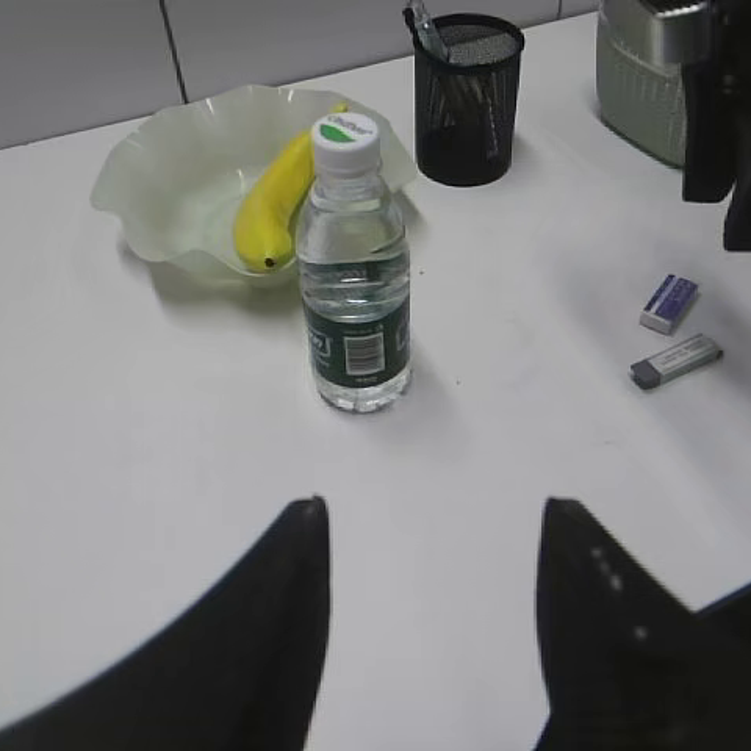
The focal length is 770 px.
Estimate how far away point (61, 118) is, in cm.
65.0
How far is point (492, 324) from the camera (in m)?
0.494
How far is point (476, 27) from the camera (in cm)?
59.2
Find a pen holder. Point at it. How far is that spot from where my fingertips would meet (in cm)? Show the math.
Where the fingertips would meet: pixel (430, 547), depth ≈ 12.0 cm
Pen holder: pixel (465, 97), depth ≈ 55.2 cm
Ahead = object depth − fingertip depth = 55.2 − 12.0 = 43.2 cm
Right of the fingertips ≈ 3.3 cm
Down from the fingertips ≈ -20.9 cm
Distance = √(ahead² + right² + down²) = √(43.2² + 3.3² + (-20.9)²) = 48.1 cm
